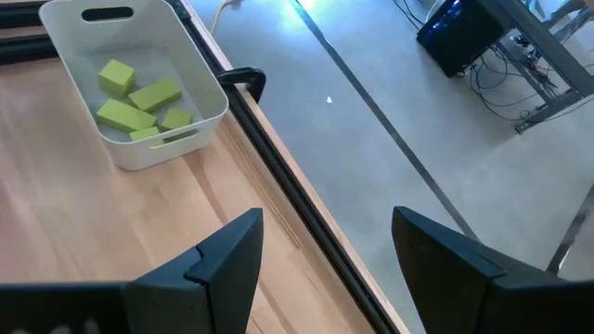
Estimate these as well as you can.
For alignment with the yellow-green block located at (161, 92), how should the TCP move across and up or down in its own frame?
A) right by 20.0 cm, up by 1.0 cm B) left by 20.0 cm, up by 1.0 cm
B

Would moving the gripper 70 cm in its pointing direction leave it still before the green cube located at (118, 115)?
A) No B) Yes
A

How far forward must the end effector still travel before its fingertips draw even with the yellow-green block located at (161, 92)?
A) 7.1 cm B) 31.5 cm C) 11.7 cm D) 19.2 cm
B

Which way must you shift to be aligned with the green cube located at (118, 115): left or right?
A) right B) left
B

